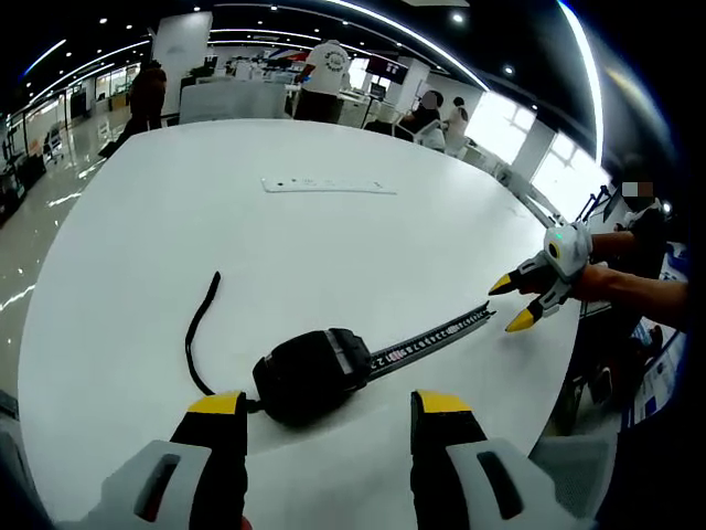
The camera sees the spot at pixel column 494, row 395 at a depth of 23.0 centimeters.
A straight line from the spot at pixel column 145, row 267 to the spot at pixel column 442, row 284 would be 42.4 centimeters long.
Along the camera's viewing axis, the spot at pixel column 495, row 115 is 324.4 centimeters out.
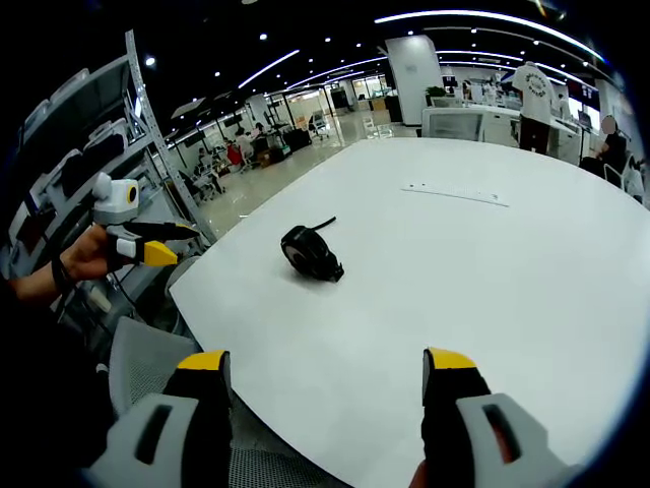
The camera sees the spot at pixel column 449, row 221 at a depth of 39.3 centimeters.
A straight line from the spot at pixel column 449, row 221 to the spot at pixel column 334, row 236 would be 24.9 centimeters long.
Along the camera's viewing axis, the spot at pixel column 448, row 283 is 28.9 centimeters out.
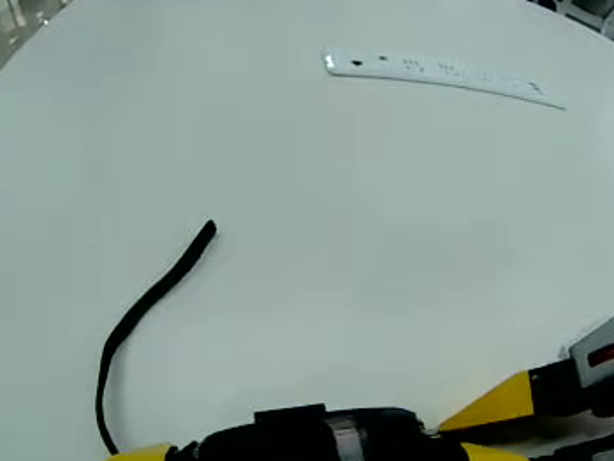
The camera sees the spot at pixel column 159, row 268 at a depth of 20.0 centimeters.
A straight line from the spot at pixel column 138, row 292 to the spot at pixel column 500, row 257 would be 22.1 centimeters long.
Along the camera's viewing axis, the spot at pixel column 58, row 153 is 25.8 centimeters out.
